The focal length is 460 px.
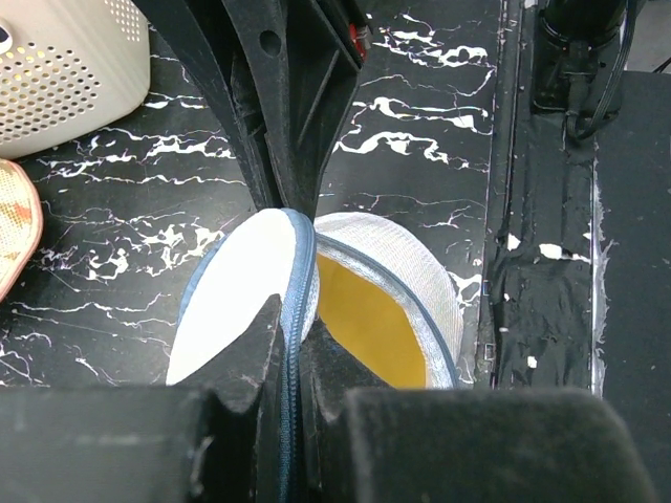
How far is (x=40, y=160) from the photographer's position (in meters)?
0.461

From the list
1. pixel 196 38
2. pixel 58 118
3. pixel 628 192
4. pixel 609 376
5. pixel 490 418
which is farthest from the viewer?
pixel 58 118

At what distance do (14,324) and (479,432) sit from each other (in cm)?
47.8

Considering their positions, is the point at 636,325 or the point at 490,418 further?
the point at 636,325

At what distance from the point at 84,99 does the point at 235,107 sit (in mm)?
328

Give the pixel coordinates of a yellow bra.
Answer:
(367,320)

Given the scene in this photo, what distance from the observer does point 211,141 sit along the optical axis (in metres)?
0.444

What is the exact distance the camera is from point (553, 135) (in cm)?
40.6

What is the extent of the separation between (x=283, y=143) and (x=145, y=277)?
27.0 centimetres

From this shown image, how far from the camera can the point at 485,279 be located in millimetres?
367

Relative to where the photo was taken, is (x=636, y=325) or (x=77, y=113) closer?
(x=636, y=325)

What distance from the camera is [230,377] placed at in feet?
0.271

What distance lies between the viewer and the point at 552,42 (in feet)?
1.407

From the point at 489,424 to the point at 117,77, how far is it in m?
0.481

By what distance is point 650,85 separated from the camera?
0.410 meters

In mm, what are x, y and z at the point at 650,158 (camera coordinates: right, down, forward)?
(254, -75, 386)

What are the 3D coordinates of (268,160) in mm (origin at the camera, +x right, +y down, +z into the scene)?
(-29, -39, 194)

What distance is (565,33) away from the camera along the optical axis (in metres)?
0.420
